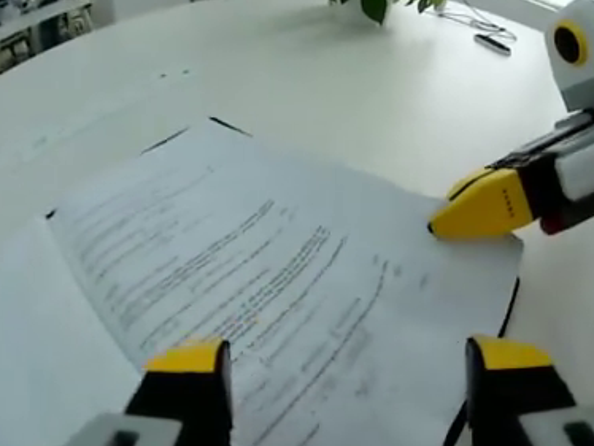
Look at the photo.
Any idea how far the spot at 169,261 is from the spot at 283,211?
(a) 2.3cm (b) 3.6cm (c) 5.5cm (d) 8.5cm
(d) 8.5cm
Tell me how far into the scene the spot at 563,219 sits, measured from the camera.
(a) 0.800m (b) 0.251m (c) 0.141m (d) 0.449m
(c) 0.141m
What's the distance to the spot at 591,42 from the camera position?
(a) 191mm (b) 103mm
(b) 103mm
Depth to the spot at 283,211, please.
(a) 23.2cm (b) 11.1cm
(a) 23.2cm
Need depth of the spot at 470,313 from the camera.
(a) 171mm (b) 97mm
(a) 171mm
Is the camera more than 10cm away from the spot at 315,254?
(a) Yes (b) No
(a) Yes
